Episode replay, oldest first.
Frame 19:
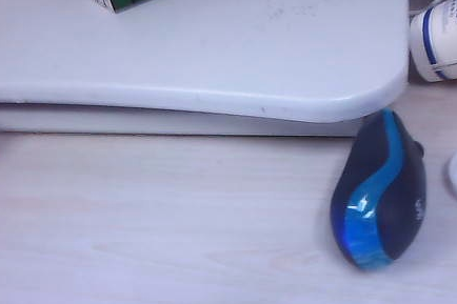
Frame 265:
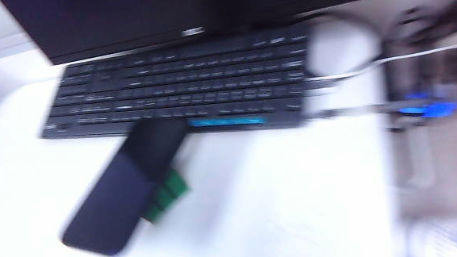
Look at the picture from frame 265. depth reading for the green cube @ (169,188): 40.0 cm
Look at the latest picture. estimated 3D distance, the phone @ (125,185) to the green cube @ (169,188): 5.2 cm
